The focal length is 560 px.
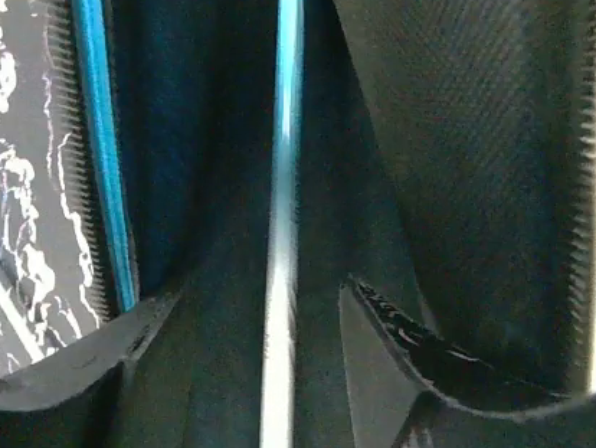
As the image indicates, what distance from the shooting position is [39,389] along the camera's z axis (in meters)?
0.072

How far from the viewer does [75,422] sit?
64 millimetres

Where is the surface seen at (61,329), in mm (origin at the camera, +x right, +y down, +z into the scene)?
(-175, 77, 407)

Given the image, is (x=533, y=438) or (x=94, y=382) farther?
(x=94, y=382)

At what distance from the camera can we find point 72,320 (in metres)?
0.400

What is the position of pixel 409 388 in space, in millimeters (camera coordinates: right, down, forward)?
(16, 23, 81)

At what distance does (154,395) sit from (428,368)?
5.2 centimetres

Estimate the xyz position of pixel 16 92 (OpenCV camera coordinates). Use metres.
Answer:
(-0.207, -0.097, 0.401)

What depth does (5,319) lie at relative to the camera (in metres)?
0.439

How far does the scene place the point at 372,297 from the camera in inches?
4.94

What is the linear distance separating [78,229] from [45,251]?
1.65 inches

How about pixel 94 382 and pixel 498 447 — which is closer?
pixel 498 447

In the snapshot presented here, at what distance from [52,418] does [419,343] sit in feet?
0.200

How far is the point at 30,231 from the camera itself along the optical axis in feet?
1.347

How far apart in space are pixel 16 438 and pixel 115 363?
35 mm

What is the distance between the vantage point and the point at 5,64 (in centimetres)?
40.3

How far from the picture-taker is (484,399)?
0.071 metres

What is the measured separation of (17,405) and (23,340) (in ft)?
1.359

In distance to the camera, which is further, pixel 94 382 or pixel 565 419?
pixel 94 382

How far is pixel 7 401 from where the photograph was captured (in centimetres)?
6.4

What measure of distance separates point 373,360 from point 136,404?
0.148 feet
